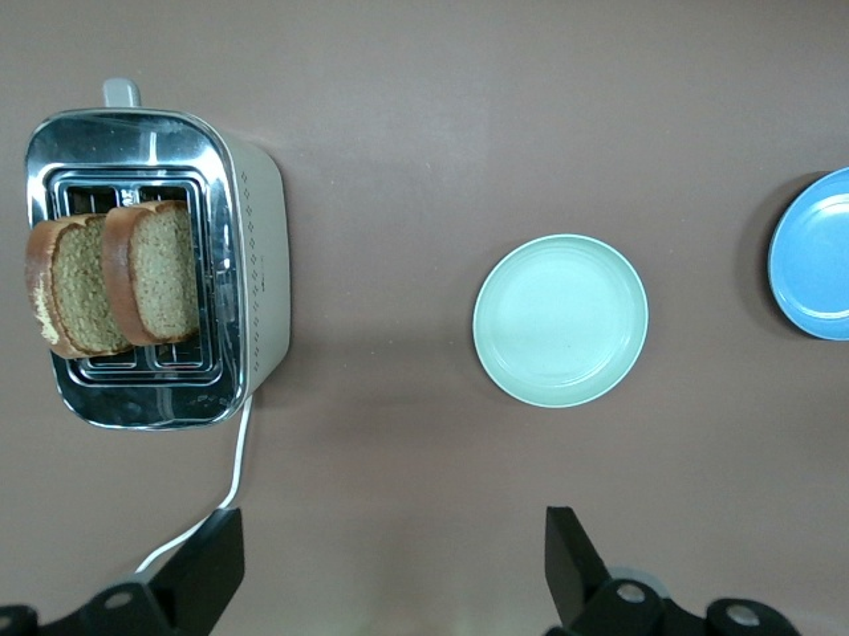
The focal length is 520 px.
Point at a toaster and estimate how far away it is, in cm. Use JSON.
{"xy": [96, 159], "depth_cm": 36.7}
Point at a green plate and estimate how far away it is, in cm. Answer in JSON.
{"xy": [561, 310], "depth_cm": 58.7}
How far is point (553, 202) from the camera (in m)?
0.57
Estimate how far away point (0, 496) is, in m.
0.61
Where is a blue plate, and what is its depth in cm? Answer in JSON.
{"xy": [809, 251], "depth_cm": 58.1}
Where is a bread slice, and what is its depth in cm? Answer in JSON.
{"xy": [149, 257], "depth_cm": 36.2}
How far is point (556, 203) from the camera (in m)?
0.57
